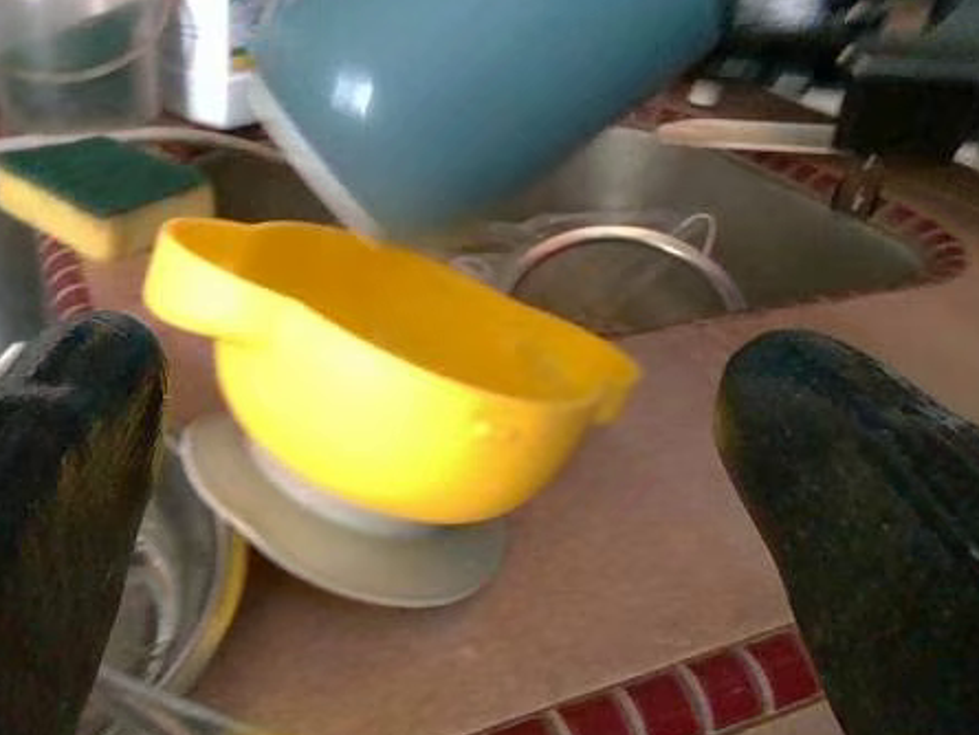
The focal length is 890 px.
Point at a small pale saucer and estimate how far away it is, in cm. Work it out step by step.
Location: (333, 538)
Edges: (183, 469), (488, 583)
Span in the image = sqrt((488 - 183)^2 + (583 - 469)^2) = 326 px
Real span: about 8.8 cm
Distance = focal length * real span / span in the image = 890 * 8.8 / 326 = 24.0 cm
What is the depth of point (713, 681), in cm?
22.5
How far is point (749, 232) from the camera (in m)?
0.623
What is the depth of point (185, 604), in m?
0.213
